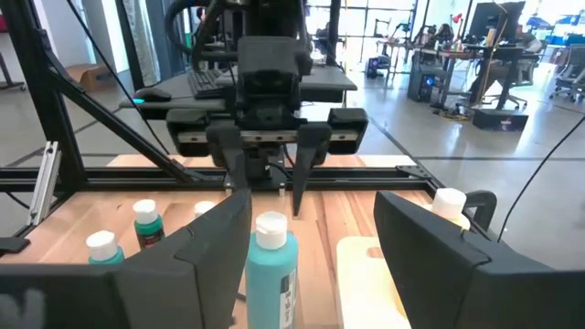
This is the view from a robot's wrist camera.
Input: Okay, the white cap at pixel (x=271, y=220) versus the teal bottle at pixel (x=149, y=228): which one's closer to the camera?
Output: white cap
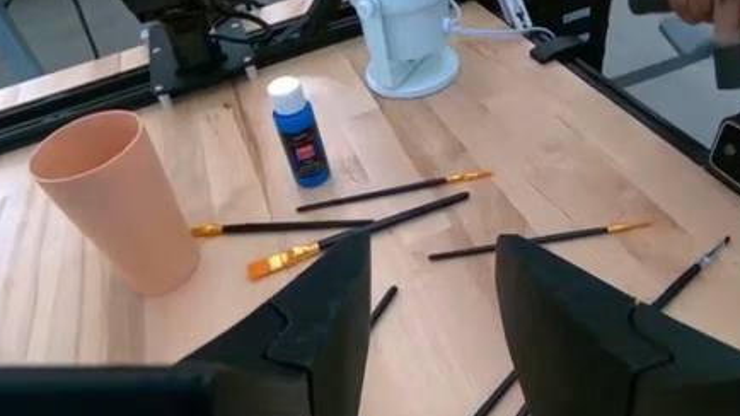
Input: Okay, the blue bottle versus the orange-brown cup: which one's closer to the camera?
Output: orange-brown cup
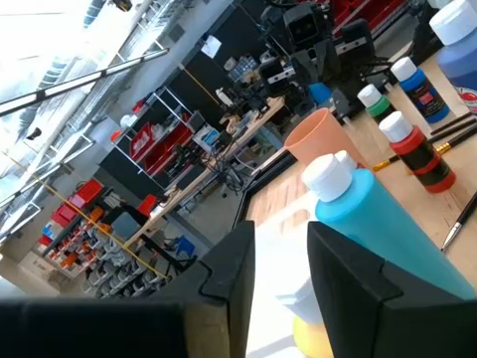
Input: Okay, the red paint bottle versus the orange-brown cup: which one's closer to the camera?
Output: red paint bottle
